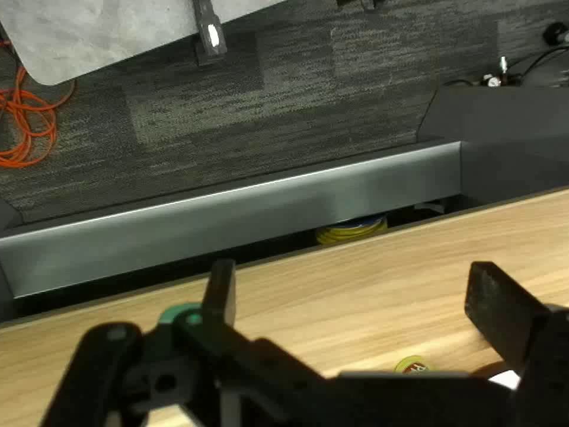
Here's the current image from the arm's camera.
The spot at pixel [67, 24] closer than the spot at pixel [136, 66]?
yes
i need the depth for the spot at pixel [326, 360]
0.39 meters
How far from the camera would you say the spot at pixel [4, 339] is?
0.32 meters
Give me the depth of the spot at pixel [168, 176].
1.40 meters
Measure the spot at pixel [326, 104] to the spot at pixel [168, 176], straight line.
0.57 meters
